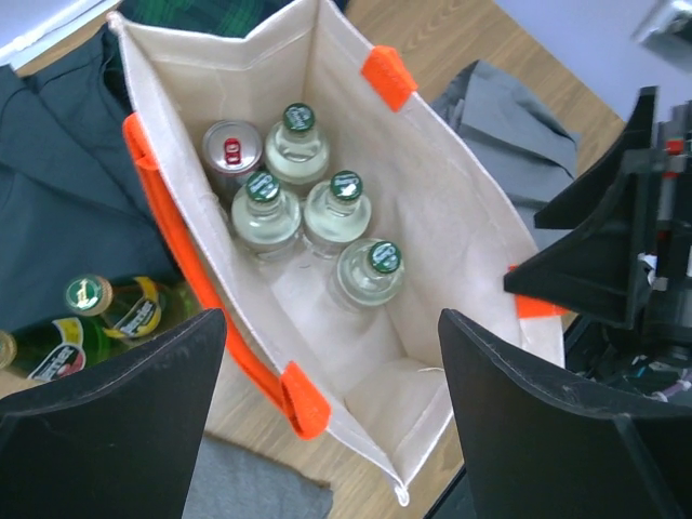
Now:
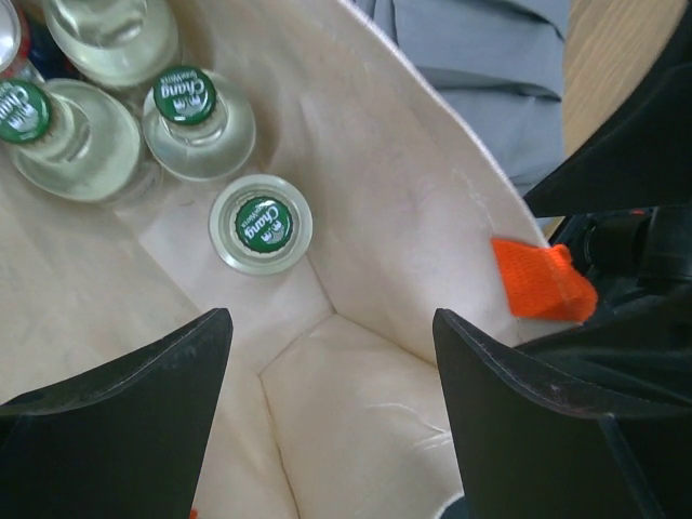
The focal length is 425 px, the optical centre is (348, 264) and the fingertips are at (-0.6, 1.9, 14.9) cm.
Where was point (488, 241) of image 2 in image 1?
[506, 269]
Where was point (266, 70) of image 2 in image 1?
[376, 182]
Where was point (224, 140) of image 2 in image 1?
[355, 215]
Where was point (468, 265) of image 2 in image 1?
[493, 289]
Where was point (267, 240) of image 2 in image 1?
[387, 265]
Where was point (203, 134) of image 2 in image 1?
[348, 209]
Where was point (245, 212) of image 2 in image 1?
[374, 248]
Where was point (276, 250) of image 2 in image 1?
[390, 273]
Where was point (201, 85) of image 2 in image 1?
[357, 181]
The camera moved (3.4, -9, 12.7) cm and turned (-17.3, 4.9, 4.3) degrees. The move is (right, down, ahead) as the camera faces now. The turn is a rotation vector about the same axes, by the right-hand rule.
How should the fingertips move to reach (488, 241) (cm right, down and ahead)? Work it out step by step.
Match in image 1: (506, 269)
Lens distortion: small
Without the rotation = (506, 269) rotated by (17.3, -4.9, -4.3) degrees = (467, 128)
Shift in y = 128 - 241 = -113 px
Pixels from centre = 128 - 264 = -136 px
Depth = (focal length * move down - pixels from centre * move ahead) / shift = (425 * (-9) - (-136) * 12.7) / (-113) = (-3825 - (-1727.2)) / (-113) = -2097.8 / (-113) = 18.6 cm
Right of the camera = (x - centre x) * depth / focal length = (488 - 348) * 18.6 / 425 = 6.1 cm
Down from the camera = (y - centre y) * depth / focal length = (241 - 264) * 18.6 / 425 = -1.0 cm
Offset = (right, down, depth) - fingertips = (6.1, -1.0, 18.6) - (-0.6, 1.9, 14.9) = (6.7, -2.9, 3.7) cm
If I closed now, would that point be between the fingertips? no
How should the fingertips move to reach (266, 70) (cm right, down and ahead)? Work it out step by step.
Match in image 1: (376, 182)
Lens distortion: small
Without the rotation = (376, 182) rotated by (17.3, -4.9, -4.3) degrees = (328, 35)
Shift in x = 328 - 266 = 62 px
Pixels from centre = 328 - 348 = -20 px
Depth = (focal length * move right - pixels from centre * move ahead) / shift = (425 * 3.4 - (-20) * 12.7) / 62 = (1445 - (-254)) / 62 = 1699 / 62 = 27.4 cm
Right of the camera = (x - centre x) * depth / focal length = (266 - 348) * 27.4 / 425 = -5.3 cm
Down from the camera = (y - centre y) * depth / focal length = (70 - 264) * 27.4 / 425 = -12.5 cm
Offset = (right, down, depth) - fingertips = (-5.3, -12.5, 27.4) - (-0.6, 1.9, 14.9) = (-4.7, -14.4, 12.5) cm
If I closed now, would that point be between the fingertips? no
